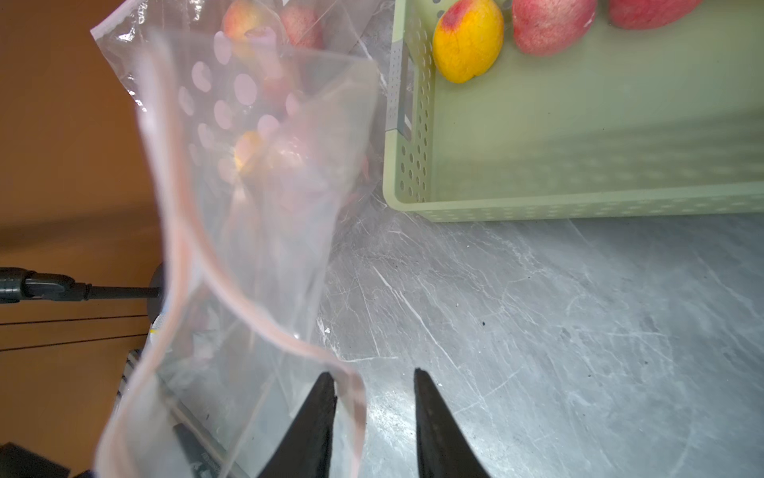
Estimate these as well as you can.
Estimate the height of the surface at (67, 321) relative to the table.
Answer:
~97 millimeters
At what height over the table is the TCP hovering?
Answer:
~174 millimeters
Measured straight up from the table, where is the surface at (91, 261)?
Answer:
~93 millimeters
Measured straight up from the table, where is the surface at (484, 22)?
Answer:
~55 millimeters
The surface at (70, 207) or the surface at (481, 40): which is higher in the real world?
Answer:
the surface at (70, 207)
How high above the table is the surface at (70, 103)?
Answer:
~167 millimeters
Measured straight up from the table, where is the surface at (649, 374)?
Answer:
~0 millimeters
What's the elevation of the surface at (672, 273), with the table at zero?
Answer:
~0 millimeters
